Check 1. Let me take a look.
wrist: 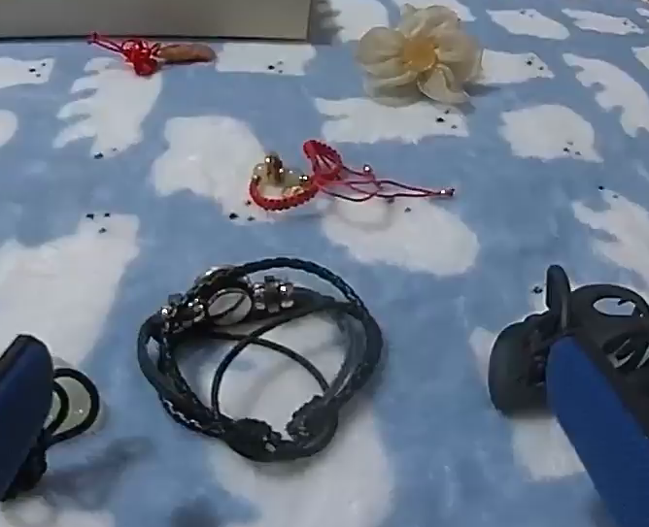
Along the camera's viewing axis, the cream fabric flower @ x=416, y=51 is 11.7 inches out.
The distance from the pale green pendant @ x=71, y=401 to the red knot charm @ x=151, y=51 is 8.4 inches.
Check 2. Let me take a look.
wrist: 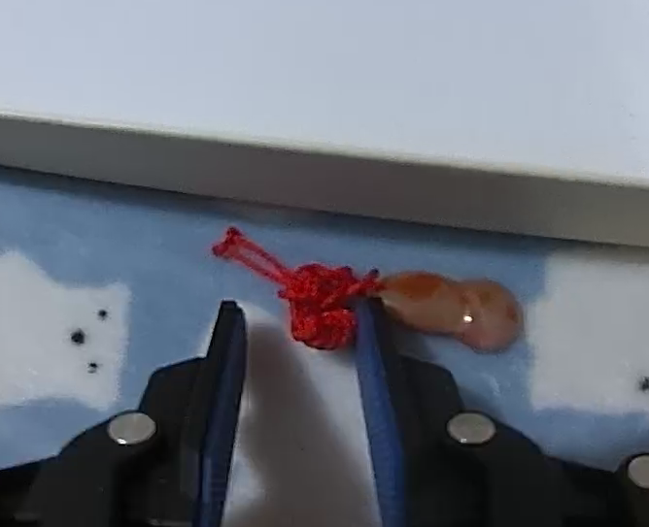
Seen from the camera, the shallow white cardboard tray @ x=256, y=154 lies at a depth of 4.5 inches.
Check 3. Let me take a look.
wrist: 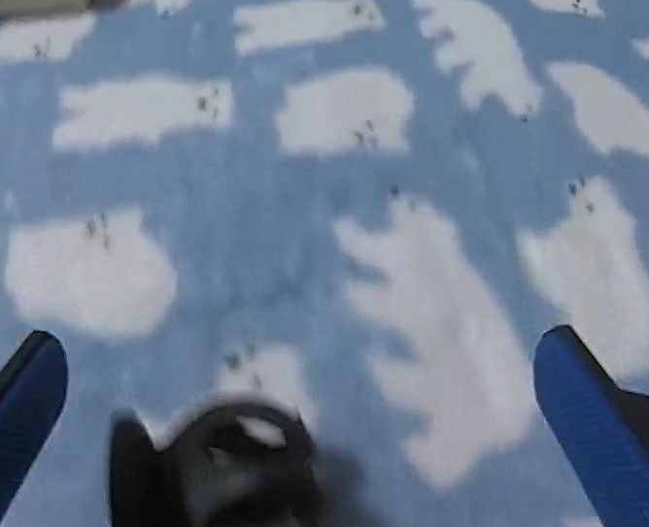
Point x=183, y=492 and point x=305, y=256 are 3.7 inches apart.
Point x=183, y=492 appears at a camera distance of 4.6 inches.
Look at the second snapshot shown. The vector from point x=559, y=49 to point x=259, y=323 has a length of 4.4 inches.
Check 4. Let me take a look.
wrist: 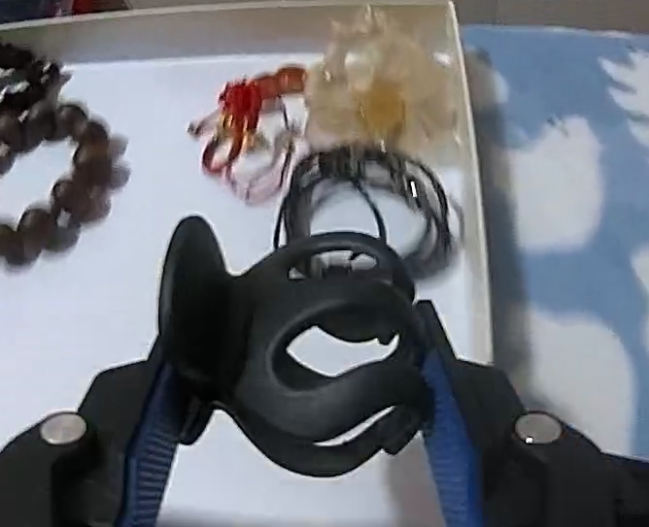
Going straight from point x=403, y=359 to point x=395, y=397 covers 0.4 inches.
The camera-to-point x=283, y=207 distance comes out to 9.6 inches.
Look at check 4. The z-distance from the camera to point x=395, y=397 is 3.8 inches.
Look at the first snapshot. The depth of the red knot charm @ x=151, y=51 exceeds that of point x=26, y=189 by 3.2 inches.
